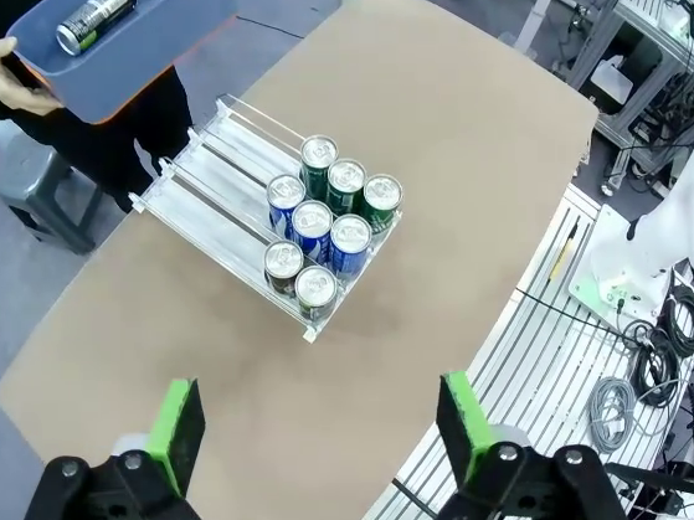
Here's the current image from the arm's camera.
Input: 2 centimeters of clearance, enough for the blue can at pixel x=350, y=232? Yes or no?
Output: No.
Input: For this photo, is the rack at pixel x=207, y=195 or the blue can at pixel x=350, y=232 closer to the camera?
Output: The blue can.
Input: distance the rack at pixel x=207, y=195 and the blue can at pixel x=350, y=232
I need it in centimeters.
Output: 28.8 centimeters.
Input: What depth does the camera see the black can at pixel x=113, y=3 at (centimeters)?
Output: 48.8 centimeters.
